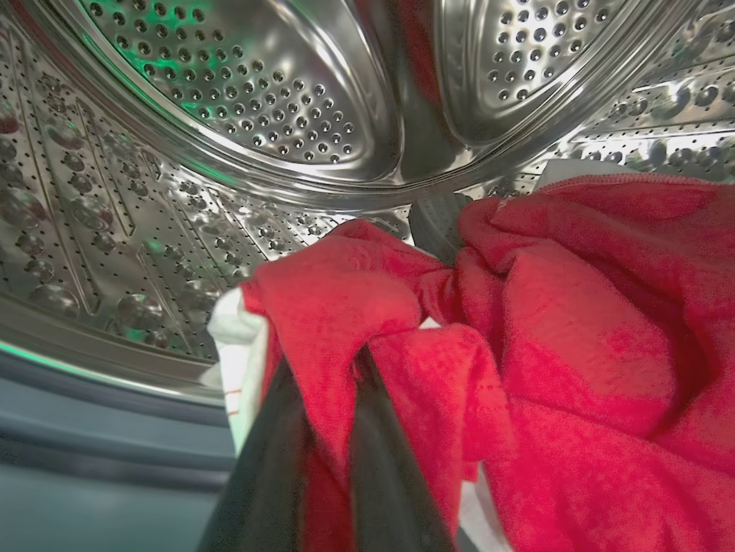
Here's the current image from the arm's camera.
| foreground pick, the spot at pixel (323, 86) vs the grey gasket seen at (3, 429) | The grey gasket seen at (3, 429) |
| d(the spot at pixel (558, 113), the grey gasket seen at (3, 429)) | 40.6 cm |
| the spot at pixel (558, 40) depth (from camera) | 30.5 cm |
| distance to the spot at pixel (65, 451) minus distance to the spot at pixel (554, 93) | -21.7 cm |
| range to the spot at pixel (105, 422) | 12.2 cm |
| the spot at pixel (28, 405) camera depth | 11.0 cm |
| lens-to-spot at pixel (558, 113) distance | 33.2 cm |
